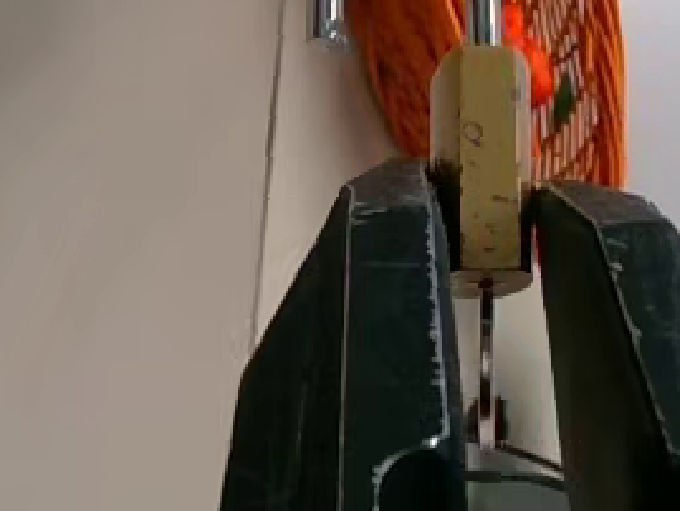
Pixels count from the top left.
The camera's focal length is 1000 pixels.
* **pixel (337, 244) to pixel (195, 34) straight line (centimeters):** 25.2
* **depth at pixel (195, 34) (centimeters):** 32.0
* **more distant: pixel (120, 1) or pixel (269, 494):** pixel (120, 1)
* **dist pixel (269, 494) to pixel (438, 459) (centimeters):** 1.1
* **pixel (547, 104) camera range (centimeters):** 52.8
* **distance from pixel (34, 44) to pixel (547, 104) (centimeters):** 33.5
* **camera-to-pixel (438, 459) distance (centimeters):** 6.4
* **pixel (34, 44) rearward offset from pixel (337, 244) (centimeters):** 16.9
